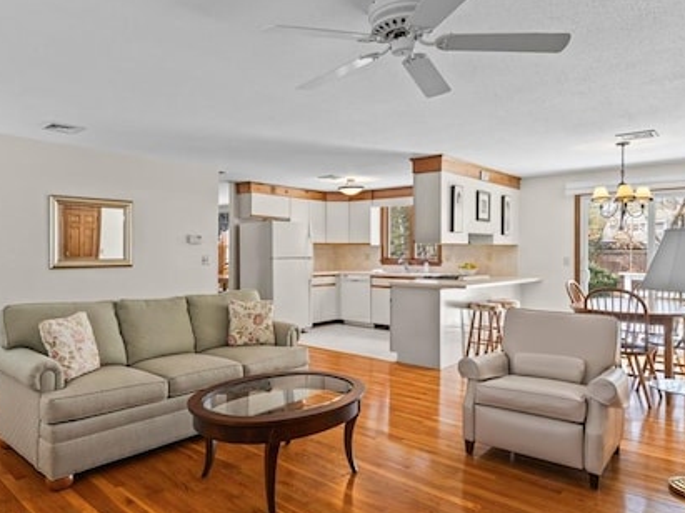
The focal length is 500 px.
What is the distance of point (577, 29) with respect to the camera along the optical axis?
2549 millimetres

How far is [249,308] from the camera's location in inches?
160

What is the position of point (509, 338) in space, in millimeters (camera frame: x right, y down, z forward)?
(1095, 551, 3544)

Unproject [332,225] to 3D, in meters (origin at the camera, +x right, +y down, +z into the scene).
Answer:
(-0.21, -0.54, 8.81)

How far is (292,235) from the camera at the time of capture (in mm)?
7647

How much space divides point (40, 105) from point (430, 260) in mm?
6113

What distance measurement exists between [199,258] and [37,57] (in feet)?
11.9

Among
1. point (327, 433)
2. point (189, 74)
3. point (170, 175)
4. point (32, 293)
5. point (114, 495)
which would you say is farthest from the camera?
point (170, 175)

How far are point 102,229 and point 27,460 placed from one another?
2.83 metres

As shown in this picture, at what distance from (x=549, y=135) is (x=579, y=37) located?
89.4 inches

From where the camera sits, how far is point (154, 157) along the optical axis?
5.43 meters

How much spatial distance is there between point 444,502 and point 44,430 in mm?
2101

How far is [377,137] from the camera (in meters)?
4.72

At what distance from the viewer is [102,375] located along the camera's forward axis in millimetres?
2894

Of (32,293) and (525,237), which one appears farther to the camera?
(525,237)

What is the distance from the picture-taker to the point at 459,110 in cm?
392

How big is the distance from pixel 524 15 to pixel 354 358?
429cm

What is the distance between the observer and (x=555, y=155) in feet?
19.0

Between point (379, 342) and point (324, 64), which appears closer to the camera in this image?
point (324, 64)

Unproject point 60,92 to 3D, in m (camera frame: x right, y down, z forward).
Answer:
(-1.90, -1.11, 3.18)

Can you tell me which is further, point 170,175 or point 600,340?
point 170,175

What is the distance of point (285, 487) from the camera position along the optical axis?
2.68 meters

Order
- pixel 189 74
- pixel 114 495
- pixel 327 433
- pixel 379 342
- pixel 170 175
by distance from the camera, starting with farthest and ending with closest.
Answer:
pixel 379 342 > pixel 170 175 > pixel 327 433 > pixel 189 74 > pixel 114 495
